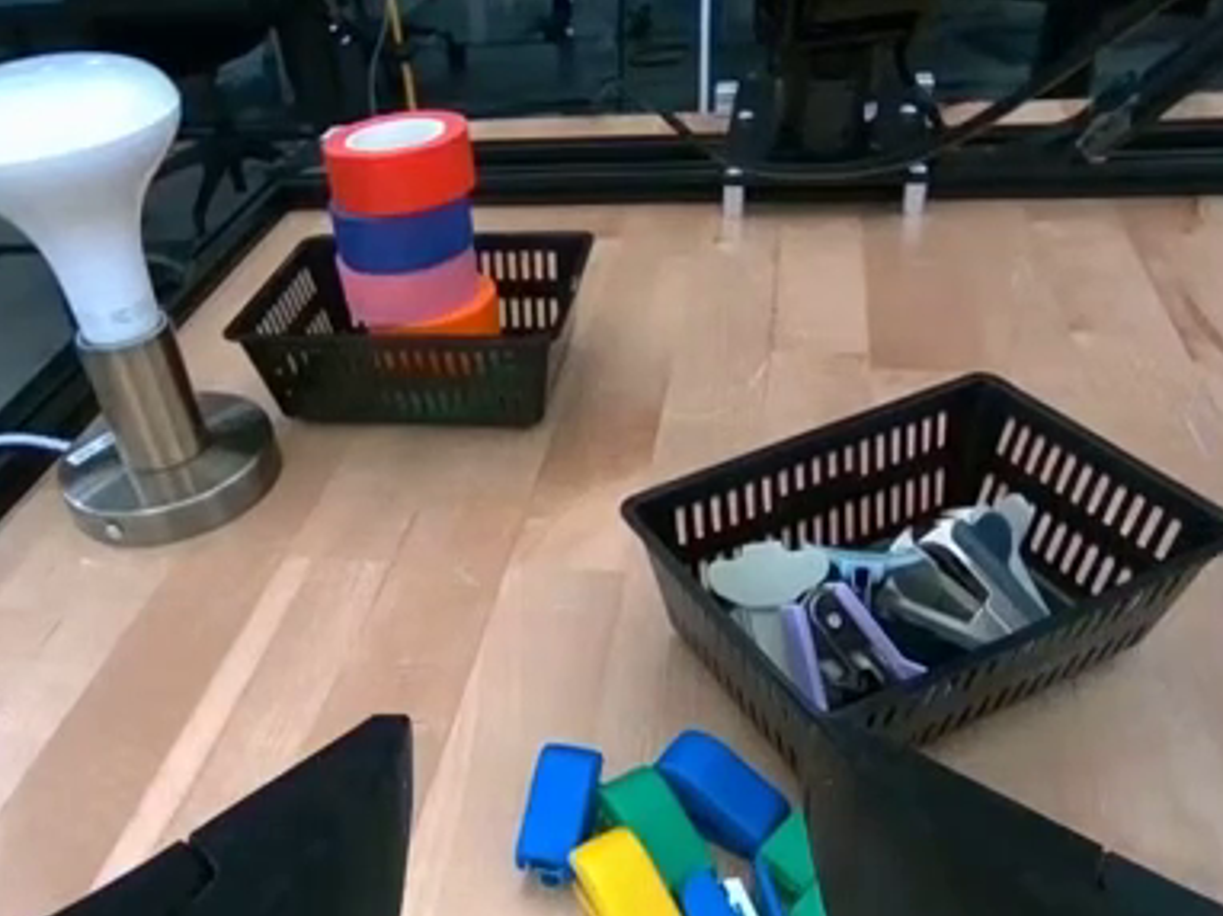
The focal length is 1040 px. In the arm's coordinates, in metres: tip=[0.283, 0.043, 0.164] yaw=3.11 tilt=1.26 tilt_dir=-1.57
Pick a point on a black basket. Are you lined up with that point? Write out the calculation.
Black basket: at (933, 587)
Spot straight below the gripper: below the image
Gap right in the image: about 0.109 m
Gap up in the image: about 0.178 m
Image right, in the arm's axes = (cos(yaw), sin(yaw)) = (cos(3.11), sin(3.11)) = (-1.000, 0.032)
Image up, in the arm's axes = (-sin(yaw), cos(yaw)) = (-0.032, -1.000)
Move = gap right * image right + gap up * image up = 0.109 * (-1.000, 0.032) + 0.178 * (-0.032, -1.000) = (-0.115, -0.175) m
Goal = tip + move = (0.283, 0.043) + (-0.115, -0.175) = (0.168, -0.132) m
Distance to move = sqrt((-0.115)^2 + (-0.175)^2) = 0.209 m
Lined up (within 0.02 m)? 0.209 >= 0.02, so no
